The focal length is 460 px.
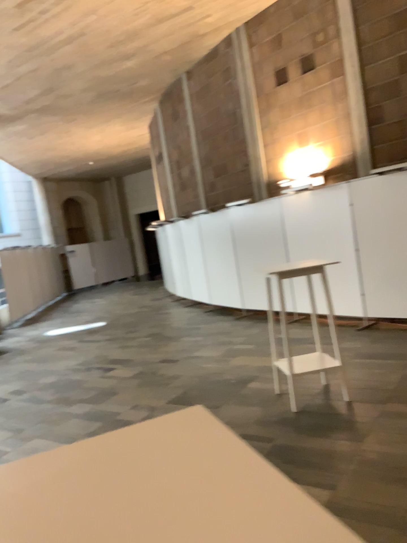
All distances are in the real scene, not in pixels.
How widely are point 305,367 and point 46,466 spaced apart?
3.82 meters

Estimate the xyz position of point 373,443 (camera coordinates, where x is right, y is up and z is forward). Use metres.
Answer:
(1.15, -1.19, 3.06)

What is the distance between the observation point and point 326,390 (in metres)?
4.06

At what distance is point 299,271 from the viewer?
385 centimetres

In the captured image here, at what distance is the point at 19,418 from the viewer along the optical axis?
15.0 ft

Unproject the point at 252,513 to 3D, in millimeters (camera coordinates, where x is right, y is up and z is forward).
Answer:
(70, -347, 638)

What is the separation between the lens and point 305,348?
491cm

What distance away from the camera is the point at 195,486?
729 mm

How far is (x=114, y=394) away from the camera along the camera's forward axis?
4777mm

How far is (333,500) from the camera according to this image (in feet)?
8.20

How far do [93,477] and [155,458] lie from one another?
0.11 metres

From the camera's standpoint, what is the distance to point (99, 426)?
13.4 feet

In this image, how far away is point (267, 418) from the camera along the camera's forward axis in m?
3.67

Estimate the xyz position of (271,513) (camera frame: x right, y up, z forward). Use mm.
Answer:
(95, -343, 631)
